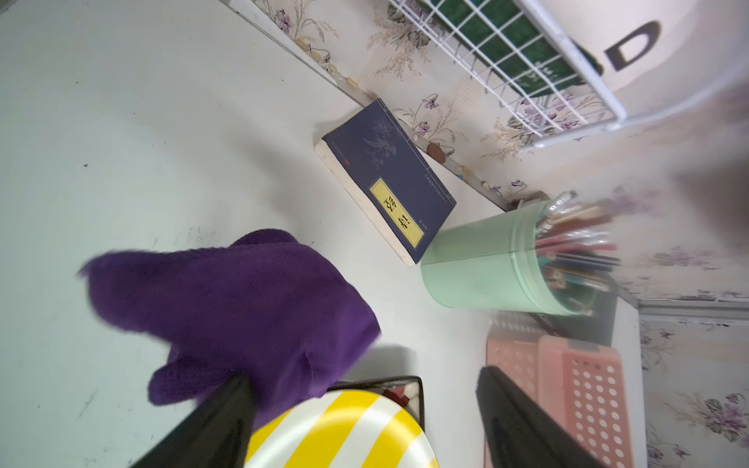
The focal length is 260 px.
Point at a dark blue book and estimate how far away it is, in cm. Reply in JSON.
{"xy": [370, 155], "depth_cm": 34.0}
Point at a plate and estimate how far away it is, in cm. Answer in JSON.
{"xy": [347, 429], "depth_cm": 25.8}
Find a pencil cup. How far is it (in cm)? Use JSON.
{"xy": [480, 262], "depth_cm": 27.3}
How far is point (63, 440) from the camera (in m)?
0.189
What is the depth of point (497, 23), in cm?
10.7
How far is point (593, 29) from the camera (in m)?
0.104
